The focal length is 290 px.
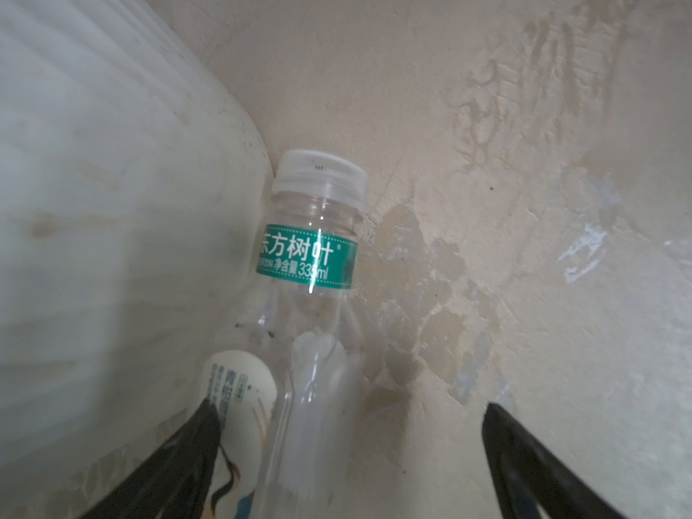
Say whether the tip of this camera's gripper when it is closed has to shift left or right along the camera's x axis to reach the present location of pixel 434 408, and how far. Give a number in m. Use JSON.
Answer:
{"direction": "right", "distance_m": 0.040}

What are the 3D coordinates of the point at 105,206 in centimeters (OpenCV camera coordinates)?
(-5.3, -1.1, 6.4)

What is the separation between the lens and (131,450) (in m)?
0.187

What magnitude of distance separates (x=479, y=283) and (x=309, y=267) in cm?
8.0

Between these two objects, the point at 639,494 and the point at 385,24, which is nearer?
the point at 639,494

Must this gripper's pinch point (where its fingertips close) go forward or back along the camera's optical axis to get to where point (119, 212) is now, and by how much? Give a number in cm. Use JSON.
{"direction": "back", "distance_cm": 2.8}

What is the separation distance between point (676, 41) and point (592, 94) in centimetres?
3.4

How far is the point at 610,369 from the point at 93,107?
7.26 inches

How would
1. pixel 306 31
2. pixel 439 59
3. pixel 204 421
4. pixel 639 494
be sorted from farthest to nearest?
pixel 306 31
pixel 439 59
pixel 639 494
pixel 204 421

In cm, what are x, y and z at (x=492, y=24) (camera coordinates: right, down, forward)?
(7.3, -10.9, 13.9)

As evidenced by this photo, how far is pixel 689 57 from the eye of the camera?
0.115 meters

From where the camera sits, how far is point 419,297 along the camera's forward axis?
14.0cm

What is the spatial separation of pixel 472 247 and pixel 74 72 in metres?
0.141

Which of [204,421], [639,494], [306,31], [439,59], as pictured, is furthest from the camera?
[306,31]

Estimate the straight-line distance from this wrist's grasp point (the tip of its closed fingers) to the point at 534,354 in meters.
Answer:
0.086

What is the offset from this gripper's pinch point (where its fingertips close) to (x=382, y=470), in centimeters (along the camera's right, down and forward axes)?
(1.6, 4.5, 4.5)

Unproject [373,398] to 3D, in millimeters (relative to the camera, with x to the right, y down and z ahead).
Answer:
(13, 63, 144)

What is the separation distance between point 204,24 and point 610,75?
239 mm

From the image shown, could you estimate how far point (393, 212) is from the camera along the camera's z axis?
147 mm

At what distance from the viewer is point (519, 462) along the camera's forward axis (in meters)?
0.080

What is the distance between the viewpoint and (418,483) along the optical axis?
13.5 cm

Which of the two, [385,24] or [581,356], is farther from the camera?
[385,24]

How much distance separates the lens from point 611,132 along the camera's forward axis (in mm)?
121

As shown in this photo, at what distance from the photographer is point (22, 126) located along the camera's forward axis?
0.168 feet

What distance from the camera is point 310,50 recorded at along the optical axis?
170 millimetres

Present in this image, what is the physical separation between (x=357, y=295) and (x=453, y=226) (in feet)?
0.188
